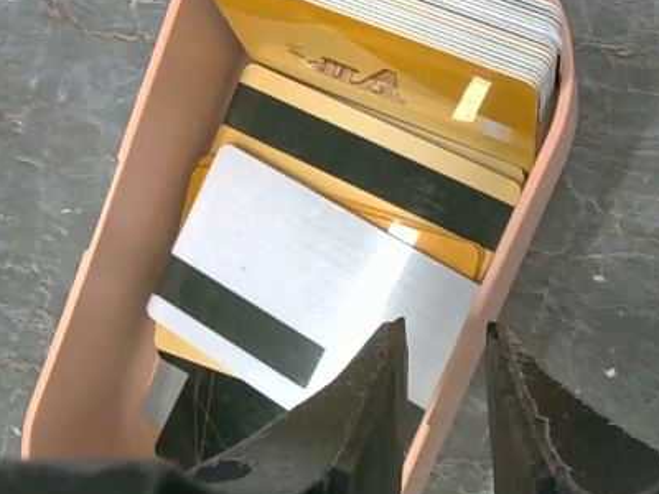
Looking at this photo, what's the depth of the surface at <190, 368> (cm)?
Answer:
22.3cm
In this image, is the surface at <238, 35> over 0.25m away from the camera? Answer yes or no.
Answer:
no
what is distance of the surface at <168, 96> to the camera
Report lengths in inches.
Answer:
7.6in
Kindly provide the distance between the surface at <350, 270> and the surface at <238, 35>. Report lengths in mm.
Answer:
68mm
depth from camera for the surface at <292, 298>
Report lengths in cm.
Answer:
19.5cm
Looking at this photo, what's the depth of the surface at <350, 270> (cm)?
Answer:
18.9cm
